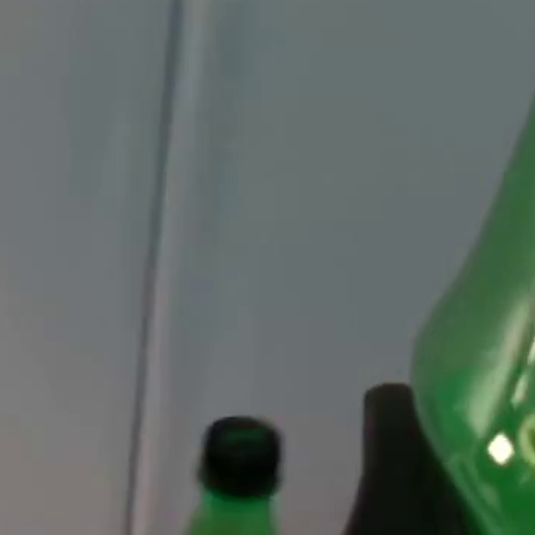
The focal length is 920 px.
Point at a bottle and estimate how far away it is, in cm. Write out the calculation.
Pixel: (242, 448)
Endpoints: (200, 474), (279, 479)
Span in pixels = √((279 − 200)² + (479 − 474)²) = 79 px
Real span ≈ 2.9 cm
Depth = focal length × real span ÷ span in pixels = 920 × 2.9 ÷ 79 = 33.8 cm
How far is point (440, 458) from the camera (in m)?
0.10
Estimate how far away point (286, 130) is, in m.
0.45
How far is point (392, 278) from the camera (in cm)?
45.2
